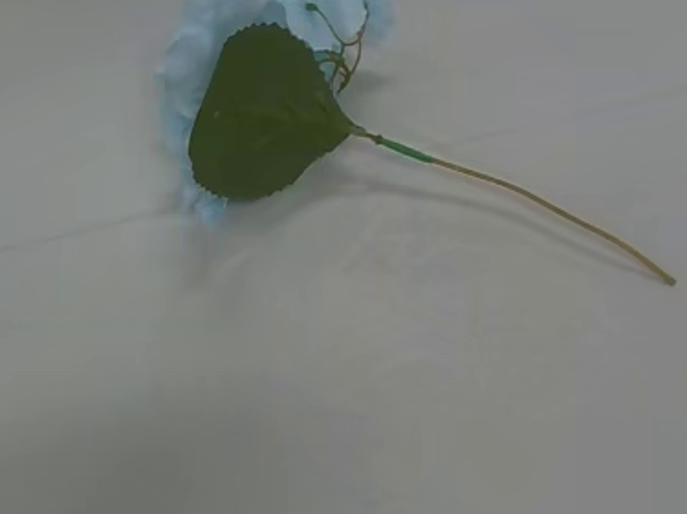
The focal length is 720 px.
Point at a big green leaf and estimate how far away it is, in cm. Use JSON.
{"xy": [261, 114], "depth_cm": 37.1}
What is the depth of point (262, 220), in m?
0.403
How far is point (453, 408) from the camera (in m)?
0.355
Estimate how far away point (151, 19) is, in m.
0.465
